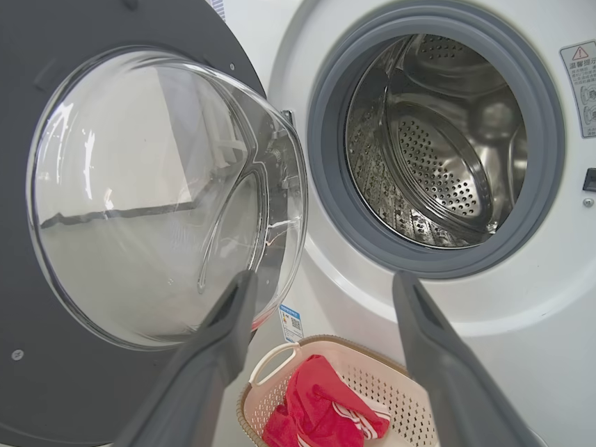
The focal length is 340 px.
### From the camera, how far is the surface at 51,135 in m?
0.230 m

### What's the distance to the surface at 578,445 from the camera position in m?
0.363 m

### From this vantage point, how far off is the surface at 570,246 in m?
0.319 m

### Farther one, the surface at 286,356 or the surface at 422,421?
the surface at 286,356

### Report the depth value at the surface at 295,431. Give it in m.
0.493 m

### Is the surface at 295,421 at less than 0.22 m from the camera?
no

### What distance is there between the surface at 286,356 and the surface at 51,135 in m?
0.499 m

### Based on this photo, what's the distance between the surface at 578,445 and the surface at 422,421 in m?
0.195 m

